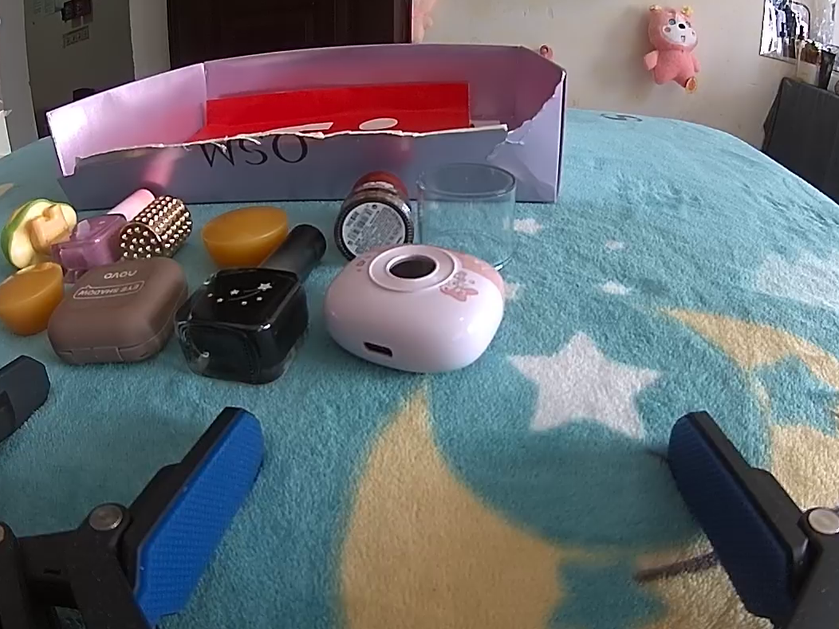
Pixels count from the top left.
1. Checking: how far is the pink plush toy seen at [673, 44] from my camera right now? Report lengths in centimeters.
about 113.9 cm
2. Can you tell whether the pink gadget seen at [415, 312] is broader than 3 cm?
yes
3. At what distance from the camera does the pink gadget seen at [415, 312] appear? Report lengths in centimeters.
about 12.7 cm
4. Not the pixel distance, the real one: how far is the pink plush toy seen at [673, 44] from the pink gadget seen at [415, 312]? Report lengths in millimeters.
about 1333 mm
